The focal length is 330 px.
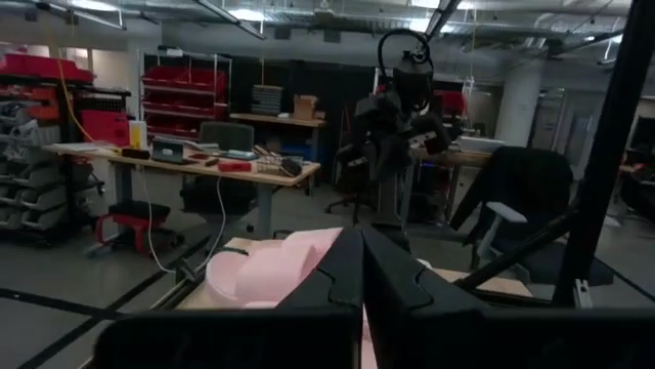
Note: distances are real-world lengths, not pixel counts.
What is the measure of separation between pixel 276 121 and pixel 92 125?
8.758 ft

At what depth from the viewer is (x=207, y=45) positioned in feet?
17.003

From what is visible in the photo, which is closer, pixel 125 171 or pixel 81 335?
pixel 81 335

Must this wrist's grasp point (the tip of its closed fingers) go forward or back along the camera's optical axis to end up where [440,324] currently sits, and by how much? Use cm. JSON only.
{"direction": "back", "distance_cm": 6.0}

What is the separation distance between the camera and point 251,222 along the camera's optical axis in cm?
328.4

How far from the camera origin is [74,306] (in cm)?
196.4

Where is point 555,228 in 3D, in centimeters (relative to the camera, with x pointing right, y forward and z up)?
(42.5, 61.9, -7.6)

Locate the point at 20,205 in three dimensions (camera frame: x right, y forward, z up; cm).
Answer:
(-238.3, 253.4, -13.6)

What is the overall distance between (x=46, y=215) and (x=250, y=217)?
161.8 cm

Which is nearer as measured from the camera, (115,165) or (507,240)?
(507,240)

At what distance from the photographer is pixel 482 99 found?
4.882m

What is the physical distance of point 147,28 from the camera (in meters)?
5.082

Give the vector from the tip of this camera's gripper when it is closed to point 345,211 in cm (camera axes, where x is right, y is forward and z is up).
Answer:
(18.8, 408.5, -28.0)

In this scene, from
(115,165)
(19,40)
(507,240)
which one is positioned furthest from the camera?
(19,40)

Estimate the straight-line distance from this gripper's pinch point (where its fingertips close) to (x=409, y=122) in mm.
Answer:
464

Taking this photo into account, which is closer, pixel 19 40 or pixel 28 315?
pixel 28 315

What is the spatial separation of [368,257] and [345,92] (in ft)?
17.066

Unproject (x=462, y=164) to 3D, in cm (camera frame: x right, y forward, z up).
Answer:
(99.1, 247.7, 17.5)

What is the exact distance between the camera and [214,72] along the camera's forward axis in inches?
195.20

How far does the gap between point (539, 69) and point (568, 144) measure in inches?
46.26

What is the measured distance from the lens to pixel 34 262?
94.09 inches

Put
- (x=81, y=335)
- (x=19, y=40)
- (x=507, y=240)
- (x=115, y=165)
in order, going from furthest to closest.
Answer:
(x=19, y=40), (x=115, y=165), (x=507, y=240), (x=81, y=335)

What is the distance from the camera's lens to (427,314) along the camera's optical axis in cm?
5.6

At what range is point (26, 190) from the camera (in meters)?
2.534

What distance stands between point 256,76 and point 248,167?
11.284 feet

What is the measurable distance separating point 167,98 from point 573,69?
6026 mm

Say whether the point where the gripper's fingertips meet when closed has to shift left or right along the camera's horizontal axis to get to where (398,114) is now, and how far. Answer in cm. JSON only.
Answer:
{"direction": "right", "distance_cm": 10.2}
